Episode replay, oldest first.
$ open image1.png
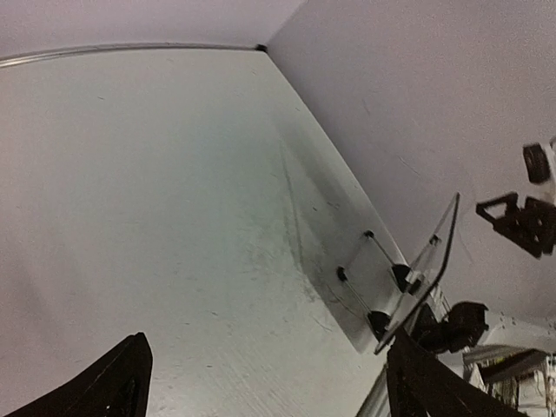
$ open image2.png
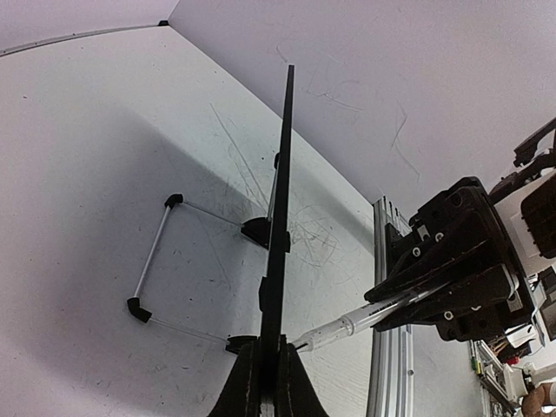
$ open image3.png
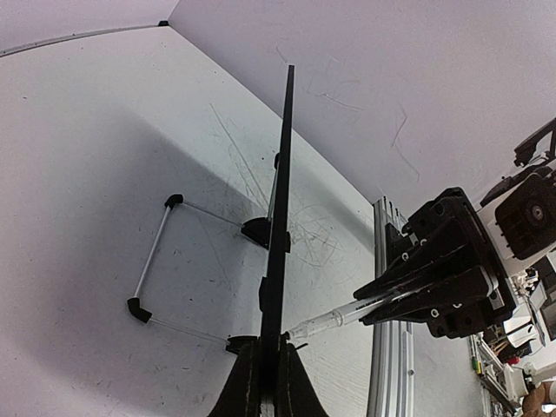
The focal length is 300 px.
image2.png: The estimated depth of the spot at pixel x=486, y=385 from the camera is 58 centimetres.
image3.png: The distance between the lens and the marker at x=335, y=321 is 14 centimetres.
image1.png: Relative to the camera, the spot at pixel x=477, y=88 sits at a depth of 47 centimetres.
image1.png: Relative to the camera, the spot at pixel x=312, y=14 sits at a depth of 62 centimetres.
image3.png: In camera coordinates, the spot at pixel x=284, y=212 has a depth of 12 centimetres.
